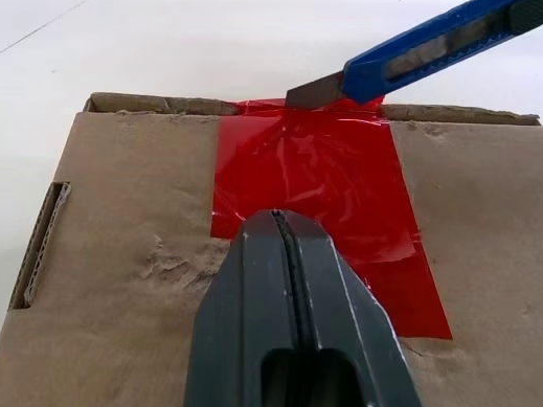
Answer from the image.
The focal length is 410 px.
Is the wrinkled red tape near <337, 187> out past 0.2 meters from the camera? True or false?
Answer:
false
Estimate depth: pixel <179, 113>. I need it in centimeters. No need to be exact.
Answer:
Estimated at 12 centimeters.
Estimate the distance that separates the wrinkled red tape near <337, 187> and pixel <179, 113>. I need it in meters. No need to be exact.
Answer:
I'd say 0.05 meters.
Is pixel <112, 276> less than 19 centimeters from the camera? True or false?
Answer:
true
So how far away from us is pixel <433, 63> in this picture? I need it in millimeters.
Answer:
It's 110 millimeters away.
